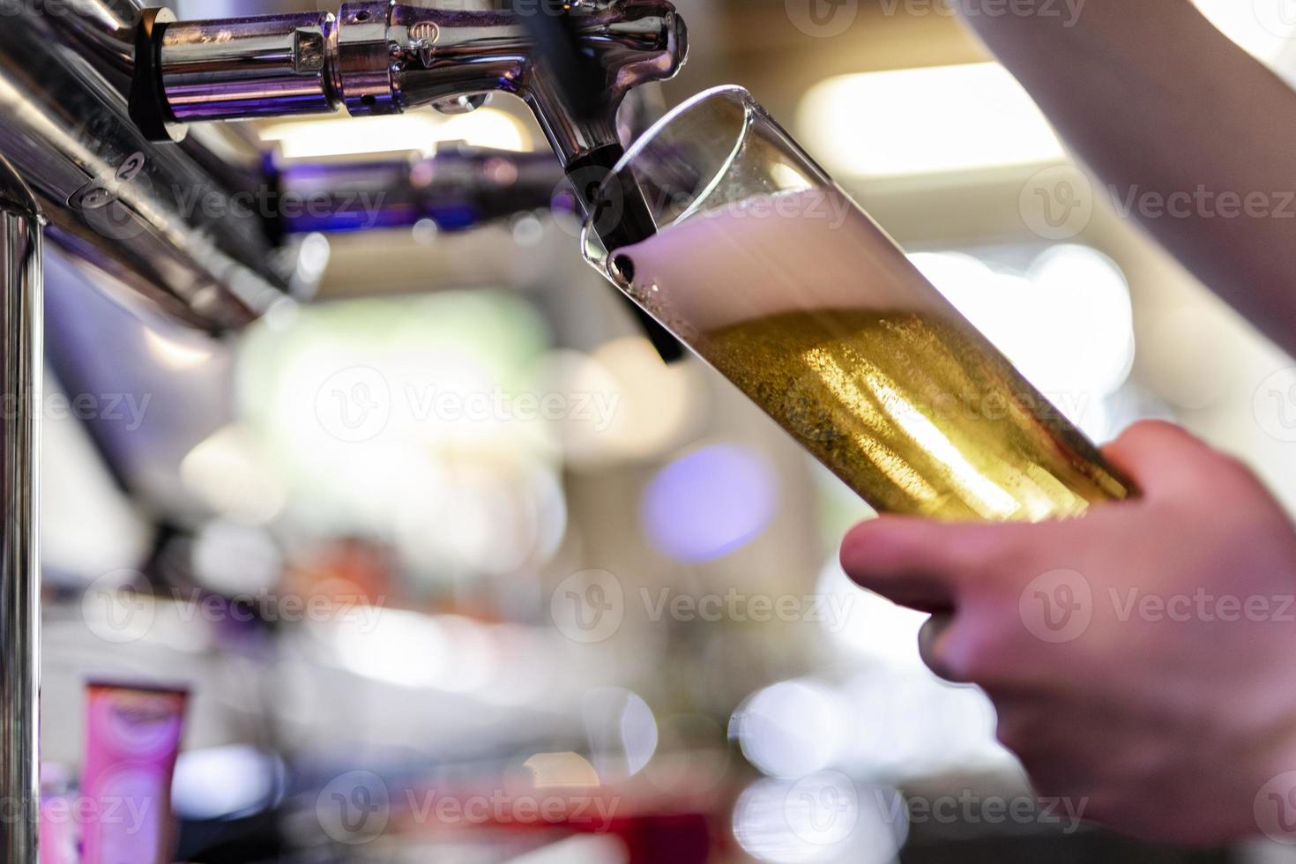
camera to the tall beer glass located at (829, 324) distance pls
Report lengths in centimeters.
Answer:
49.0 centimeters.
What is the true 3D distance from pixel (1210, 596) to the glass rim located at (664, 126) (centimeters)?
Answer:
The distance is about 20.2 centimeters.
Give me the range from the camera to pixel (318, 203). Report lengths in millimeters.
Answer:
Its depth is about 632 millimeters.
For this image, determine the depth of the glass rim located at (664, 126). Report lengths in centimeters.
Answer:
About 47.9 centimeters.
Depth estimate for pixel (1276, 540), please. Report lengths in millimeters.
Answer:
Looks like 482 millimeters.
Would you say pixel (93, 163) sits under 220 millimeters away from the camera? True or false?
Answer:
false
